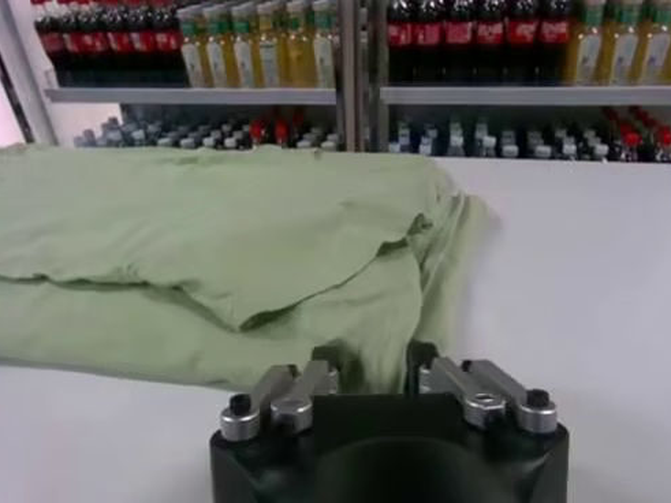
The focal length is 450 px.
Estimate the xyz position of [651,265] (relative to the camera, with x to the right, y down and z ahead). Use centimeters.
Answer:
(21.0, 1.0, 28.6)

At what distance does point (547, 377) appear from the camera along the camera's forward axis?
216mm

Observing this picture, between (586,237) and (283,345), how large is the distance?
9.24 inches

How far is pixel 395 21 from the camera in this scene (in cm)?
106.3

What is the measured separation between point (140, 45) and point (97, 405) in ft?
4.120

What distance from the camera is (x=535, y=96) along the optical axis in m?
1.037

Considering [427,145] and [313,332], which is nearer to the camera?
[313,332]

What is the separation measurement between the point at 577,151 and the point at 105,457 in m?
1.231

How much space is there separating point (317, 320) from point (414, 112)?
1199 mm

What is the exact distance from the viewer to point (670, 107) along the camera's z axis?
1.181 meters

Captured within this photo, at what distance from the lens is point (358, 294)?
10.44 inches

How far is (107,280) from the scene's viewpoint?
30.5 centimetres

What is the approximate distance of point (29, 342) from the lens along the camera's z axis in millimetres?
263

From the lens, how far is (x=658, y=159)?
103.8 cm

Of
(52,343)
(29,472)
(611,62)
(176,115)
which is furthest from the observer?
(176,115)

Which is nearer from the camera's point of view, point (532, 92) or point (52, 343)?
point (52, 343)

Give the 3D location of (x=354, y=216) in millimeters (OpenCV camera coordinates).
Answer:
(15, -26, 344)

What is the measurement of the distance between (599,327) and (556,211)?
141 mm

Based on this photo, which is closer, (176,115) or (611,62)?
(611,62)

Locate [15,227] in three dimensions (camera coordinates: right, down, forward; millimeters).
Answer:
(-267, -20, 395)

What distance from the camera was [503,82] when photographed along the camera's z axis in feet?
3.520

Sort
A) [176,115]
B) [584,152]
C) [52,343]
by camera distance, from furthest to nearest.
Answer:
[176,115]
[584,152]
[52,343]

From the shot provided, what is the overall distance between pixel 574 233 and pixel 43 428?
34.5cm
